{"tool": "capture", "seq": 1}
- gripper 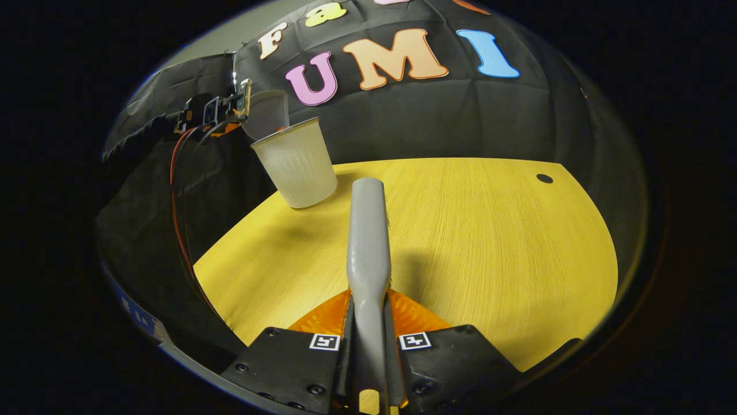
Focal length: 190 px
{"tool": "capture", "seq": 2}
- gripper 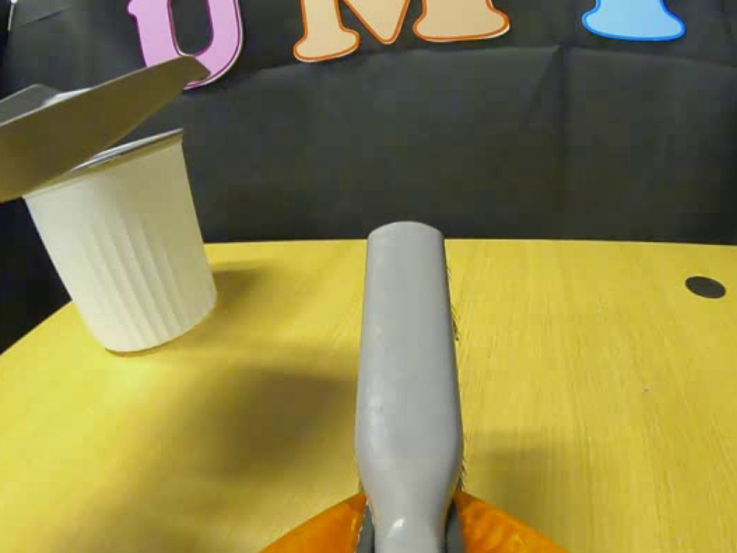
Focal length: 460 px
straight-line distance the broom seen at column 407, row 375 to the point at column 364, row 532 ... 48 mm
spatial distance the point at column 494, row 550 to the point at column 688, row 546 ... 229 mm
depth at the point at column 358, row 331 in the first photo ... 79 mm
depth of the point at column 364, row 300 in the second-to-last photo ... 94 mm
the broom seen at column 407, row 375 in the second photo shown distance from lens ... 115 mm
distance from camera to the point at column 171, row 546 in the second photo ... 232 mm
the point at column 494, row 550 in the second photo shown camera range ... 79 mm
